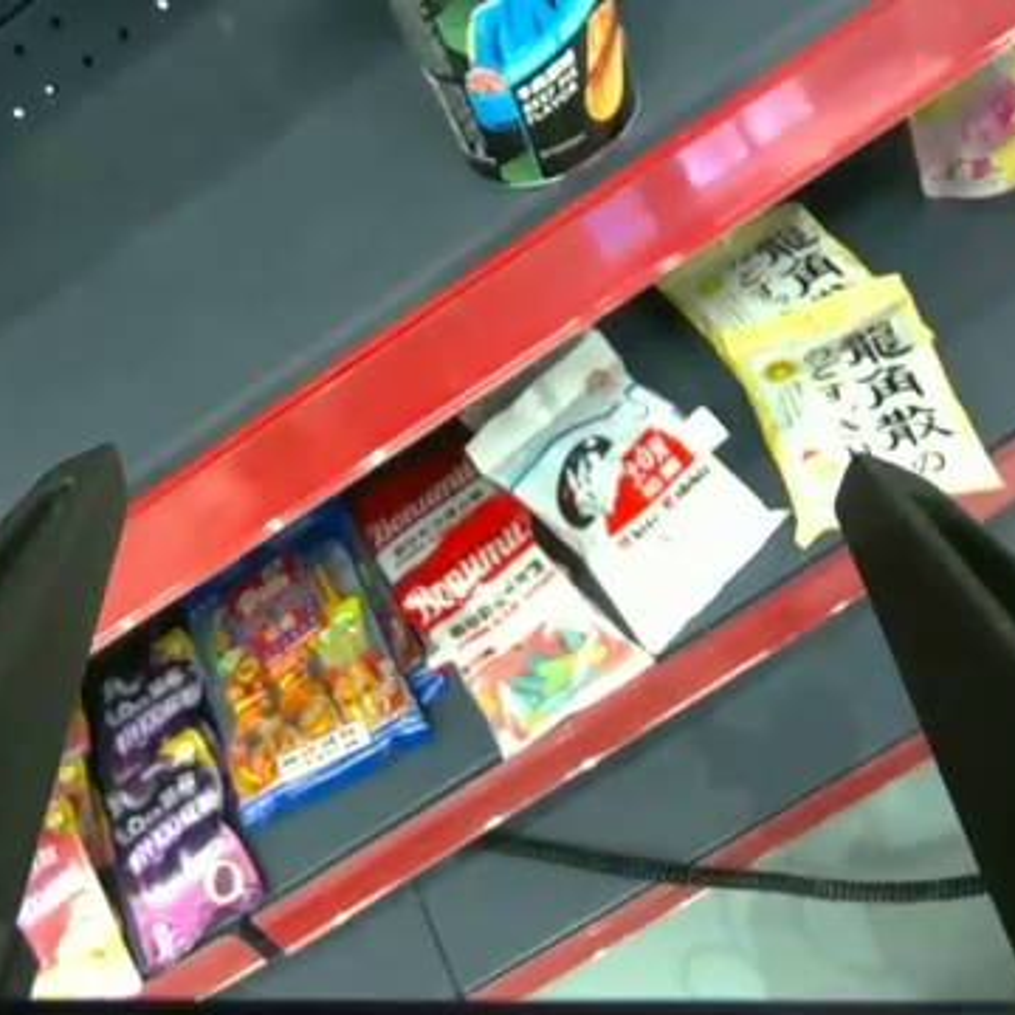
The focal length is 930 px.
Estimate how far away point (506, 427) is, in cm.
72.7
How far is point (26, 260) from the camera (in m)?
0.452
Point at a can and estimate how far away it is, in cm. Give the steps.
Pixel: (523, 57)
Endpoints: (435, 93), (632, 93)
Size in the image = 632 - 435 = 197 px
Actual size ≈ 6.5 cm
Distance from the camera = focal length · actual size / size in the image = 930 · 6.5 / 197 = 30.7 cm
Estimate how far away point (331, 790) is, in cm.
70.9
